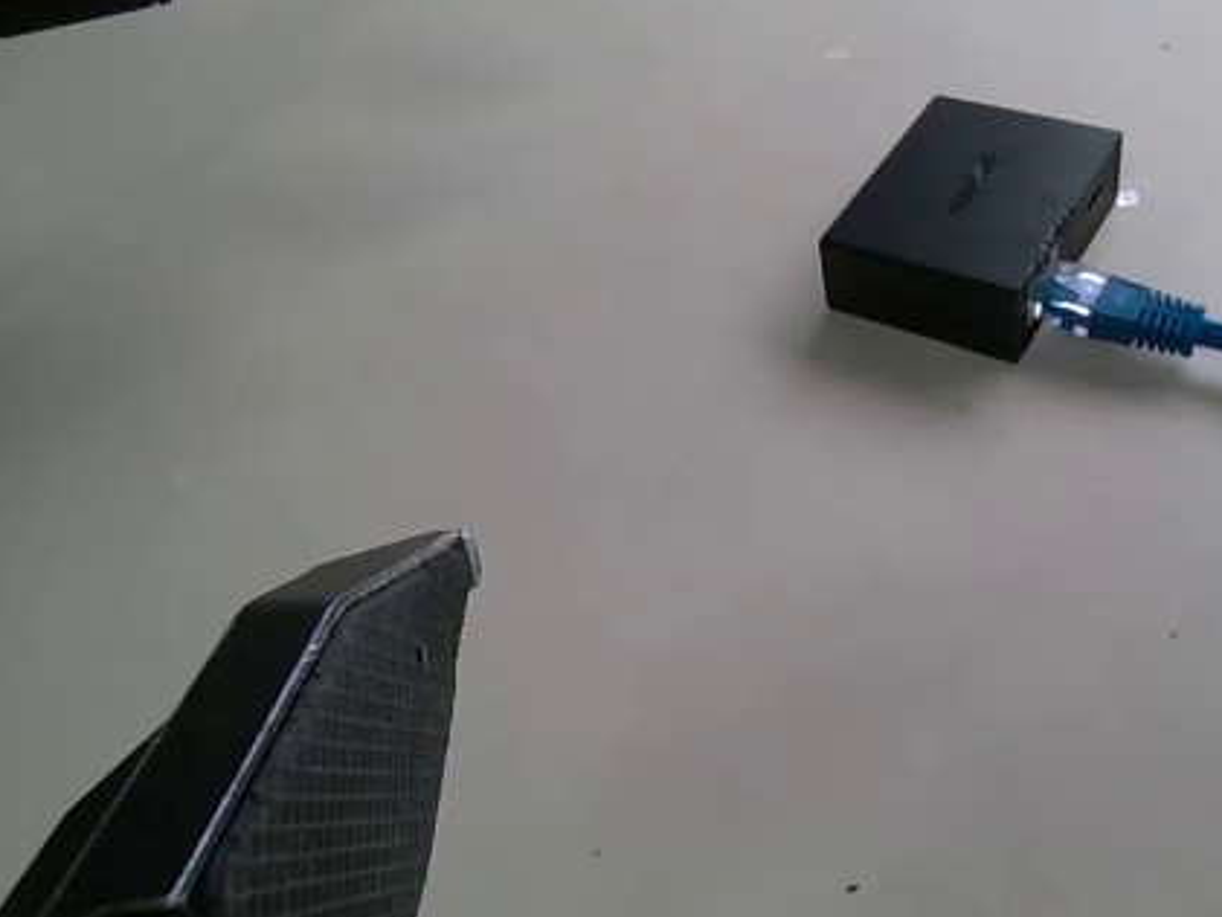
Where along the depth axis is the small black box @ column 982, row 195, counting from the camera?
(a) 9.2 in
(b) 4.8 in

(a) 9.2 in

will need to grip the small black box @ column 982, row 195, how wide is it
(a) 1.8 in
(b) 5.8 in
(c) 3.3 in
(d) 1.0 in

(a) 1.8 in

